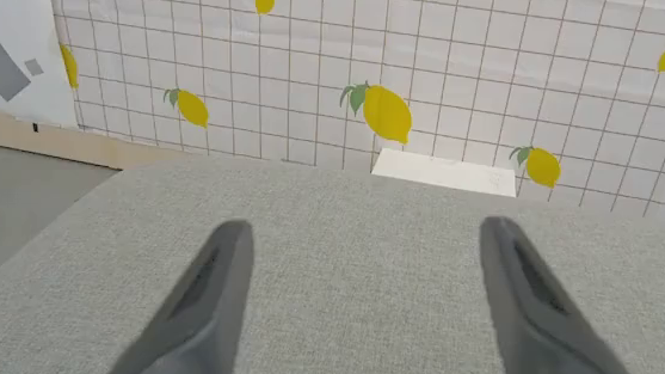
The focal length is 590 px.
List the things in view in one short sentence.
In view are a grey fabric-like surface, a white grid-patterned backdrop with yellow lemons, a flat white piece, a pale wood-coloured strip, part of a white sheet with grey squares, and two dark gripper fingers.
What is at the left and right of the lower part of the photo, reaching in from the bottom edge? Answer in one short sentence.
They are the two dark grey fingers of a gripper.
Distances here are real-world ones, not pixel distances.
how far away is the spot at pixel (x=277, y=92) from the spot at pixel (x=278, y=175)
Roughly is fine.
54 cm
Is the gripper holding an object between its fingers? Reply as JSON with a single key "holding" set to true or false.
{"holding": false}
